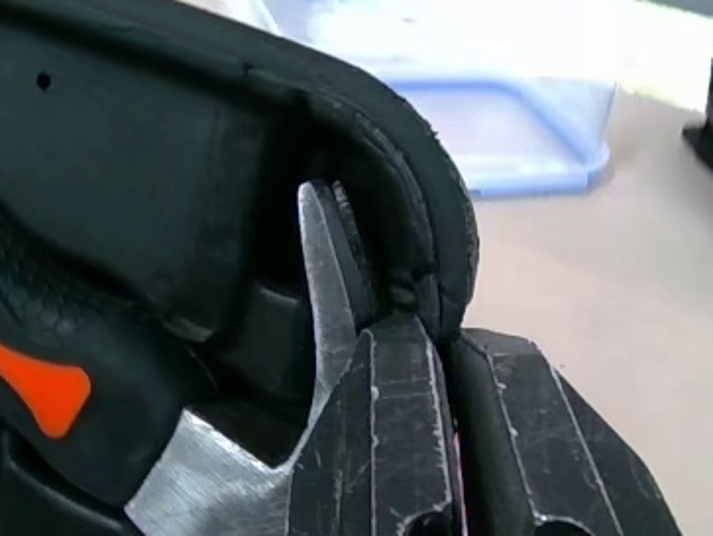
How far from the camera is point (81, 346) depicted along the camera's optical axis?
0.393ft

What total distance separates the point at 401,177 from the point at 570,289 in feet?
0.735

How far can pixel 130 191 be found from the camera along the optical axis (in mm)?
120

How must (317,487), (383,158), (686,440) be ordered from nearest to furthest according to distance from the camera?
(317,487), (383,158), (686,440)

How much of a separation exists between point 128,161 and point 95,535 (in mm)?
63

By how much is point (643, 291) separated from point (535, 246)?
0.051m

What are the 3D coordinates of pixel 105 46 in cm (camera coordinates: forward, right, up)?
(11.6, -3.6, 3.2)

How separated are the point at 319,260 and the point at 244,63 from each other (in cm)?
2.9

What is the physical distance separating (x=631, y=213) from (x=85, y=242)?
1.025 feet

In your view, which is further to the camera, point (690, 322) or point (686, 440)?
point (690, 322)

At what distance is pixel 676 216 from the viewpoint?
37.9 cm

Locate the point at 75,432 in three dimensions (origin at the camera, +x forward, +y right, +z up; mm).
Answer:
(123, -44, -26)

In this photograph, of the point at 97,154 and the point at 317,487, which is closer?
the point at 317,487

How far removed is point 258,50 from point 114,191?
0.100 feet

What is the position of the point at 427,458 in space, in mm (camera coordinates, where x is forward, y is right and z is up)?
(69, 6, -17)

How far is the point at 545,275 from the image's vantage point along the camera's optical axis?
0.326 m

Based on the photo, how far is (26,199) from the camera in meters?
0.121

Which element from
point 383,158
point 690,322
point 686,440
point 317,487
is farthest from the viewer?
point 690,322

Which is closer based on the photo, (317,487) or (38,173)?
(317,487)

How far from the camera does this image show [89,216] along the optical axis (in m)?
0.121

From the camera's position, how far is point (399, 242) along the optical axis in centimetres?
11.4

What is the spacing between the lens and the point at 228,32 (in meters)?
0.113

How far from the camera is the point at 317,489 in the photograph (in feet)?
0.225
